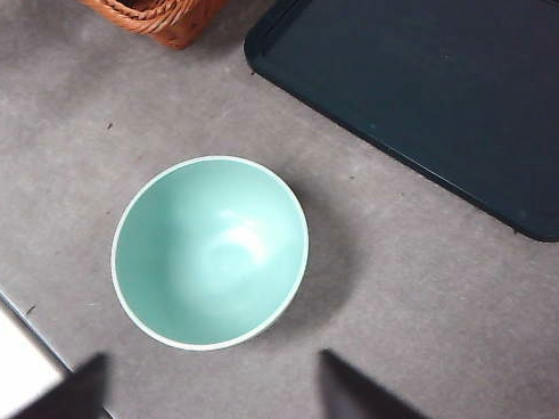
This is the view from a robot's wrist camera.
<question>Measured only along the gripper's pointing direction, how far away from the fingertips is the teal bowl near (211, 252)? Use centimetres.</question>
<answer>22.1</answer>
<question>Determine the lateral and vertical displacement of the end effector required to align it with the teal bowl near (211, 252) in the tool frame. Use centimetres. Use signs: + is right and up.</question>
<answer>[-0.1, -6.0]</answer>
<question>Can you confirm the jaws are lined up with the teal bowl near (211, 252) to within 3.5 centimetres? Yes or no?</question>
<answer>No.</answer>
